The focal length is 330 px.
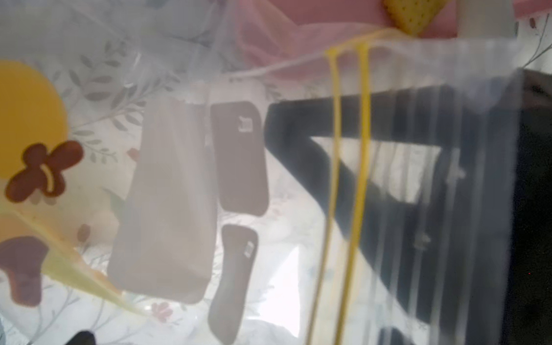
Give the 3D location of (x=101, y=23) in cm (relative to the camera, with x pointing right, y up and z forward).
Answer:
(-8.6, 6.9, 14.9)

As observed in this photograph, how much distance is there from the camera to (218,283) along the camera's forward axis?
205 mm

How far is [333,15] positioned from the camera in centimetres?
19.9

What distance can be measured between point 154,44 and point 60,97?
5.2cm

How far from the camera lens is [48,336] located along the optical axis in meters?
0.171

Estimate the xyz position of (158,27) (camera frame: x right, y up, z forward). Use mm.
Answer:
(-61, 70, 160)

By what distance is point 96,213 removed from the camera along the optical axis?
0.167m

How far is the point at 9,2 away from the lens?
13.2 cm

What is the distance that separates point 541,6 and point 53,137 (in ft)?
1.090

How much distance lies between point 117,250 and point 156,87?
3.40 inches

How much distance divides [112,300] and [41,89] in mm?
113

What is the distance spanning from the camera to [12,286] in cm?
15.8

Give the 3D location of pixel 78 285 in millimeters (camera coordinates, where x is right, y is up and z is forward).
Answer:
(-109, -58, 171)

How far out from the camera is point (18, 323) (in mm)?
164

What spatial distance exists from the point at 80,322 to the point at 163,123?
0.115 meters

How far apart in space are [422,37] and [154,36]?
0.167 meters

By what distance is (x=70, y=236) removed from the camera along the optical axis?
0.164m

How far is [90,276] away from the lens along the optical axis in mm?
172
